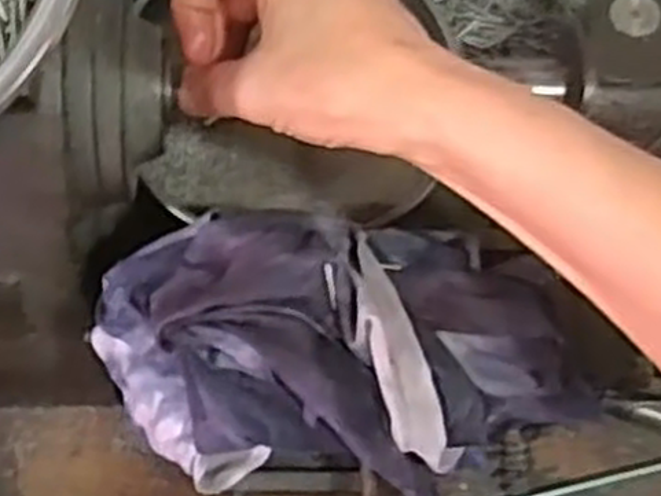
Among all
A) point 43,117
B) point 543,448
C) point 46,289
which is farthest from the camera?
point 543,448

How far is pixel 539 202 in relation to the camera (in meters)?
0.316

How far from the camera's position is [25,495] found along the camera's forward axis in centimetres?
56.8

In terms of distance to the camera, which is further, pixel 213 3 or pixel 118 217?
pixel 118 217

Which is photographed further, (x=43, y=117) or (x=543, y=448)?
(x=543, y=448)

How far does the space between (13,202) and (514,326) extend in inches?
7.38

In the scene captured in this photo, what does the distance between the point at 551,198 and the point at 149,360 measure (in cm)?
15.9

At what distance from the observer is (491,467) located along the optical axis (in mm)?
602

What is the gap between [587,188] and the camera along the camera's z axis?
30.6 centimetres

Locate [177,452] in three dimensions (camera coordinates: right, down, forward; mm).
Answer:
(-56, 75, 381)

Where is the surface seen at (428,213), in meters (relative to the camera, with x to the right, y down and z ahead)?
(0.039, -0.014, 0.433)

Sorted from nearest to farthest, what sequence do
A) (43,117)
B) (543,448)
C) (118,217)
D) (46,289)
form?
1. (43,117)
2. (46,289)
3. (118,217)
4. (543,448)

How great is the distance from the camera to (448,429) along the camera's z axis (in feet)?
1.174

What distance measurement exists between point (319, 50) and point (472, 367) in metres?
0.122

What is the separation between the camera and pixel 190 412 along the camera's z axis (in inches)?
14.78

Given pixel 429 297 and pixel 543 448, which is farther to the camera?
pixel 543 448

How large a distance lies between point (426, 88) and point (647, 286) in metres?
0.087

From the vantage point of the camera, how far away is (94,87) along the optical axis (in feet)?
1.166

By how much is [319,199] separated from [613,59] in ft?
0.422

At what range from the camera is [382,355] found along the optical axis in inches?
13.95

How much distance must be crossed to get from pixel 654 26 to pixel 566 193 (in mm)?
118

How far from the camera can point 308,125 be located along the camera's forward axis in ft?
1.150

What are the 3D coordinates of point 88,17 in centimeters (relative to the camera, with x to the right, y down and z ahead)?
(-8.3, -7.9, 35.5)
